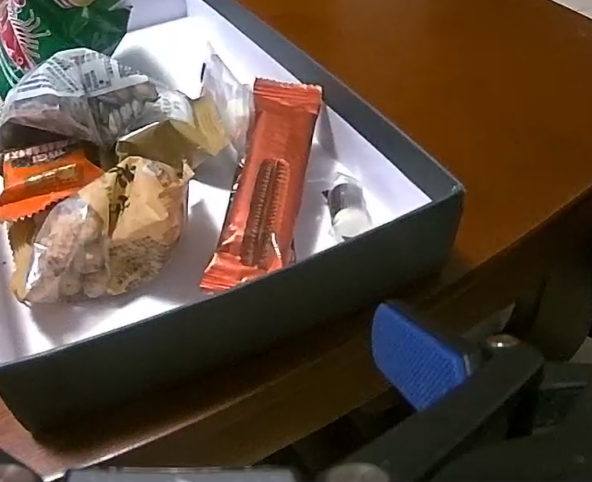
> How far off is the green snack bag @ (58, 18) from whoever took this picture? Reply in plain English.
The distance between the lens and the green snack bag @ (58, 18) is 280 millimeters.
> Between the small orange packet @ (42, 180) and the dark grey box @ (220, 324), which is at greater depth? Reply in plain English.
Seen from the camera, of the small orange packet @ (42, 180) and the dark grey box @ (220, 324) the further one is the small orange packet.
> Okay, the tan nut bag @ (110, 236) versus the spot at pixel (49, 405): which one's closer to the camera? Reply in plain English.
The tan nut bag @ (110, 236) and the spot at pixel (49, 405) differ in depth, and the closer of them is the spot at pixel (49, 405).
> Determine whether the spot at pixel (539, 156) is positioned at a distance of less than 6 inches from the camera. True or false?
False
